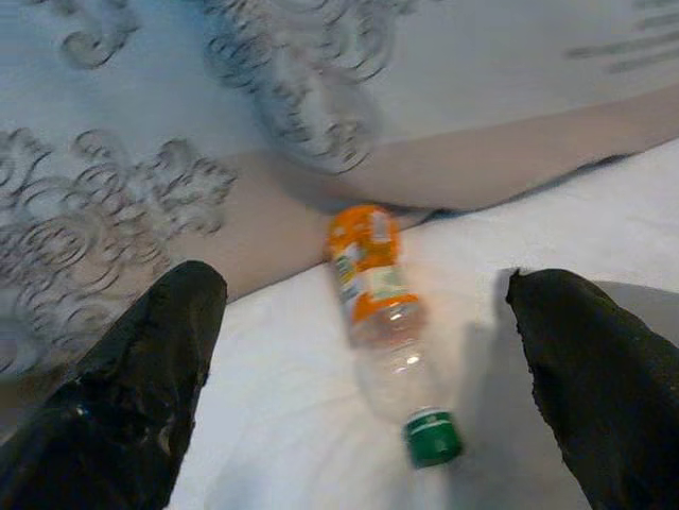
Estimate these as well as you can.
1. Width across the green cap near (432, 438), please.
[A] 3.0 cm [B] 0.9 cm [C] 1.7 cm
[A] 3.0 cm
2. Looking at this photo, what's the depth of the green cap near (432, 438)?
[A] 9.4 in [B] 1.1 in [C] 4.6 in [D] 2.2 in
[A] 9.4 in
